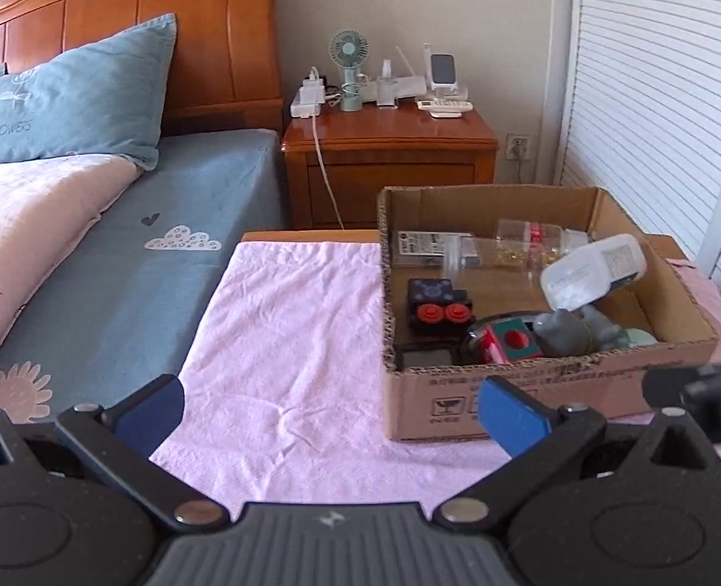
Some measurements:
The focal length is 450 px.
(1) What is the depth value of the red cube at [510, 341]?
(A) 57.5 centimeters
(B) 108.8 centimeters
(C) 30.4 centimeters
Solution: (C)
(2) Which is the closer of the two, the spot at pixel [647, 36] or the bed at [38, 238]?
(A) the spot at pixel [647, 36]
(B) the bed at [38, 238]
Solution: (B)
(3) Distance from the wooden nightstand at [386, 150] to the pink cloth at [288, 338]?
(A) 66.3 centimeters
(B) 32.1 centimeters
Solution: (A)
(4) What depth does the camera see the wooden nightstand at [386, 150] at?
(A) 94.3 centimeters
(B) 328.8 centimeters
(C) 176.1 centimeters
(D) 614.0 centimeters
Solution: (A)
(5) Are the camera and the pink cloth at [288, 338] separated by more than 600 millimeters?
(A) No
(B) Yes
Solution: (A)
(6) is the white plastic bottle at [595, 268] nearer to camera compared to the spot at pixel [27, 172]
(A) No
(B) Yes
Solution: (B)
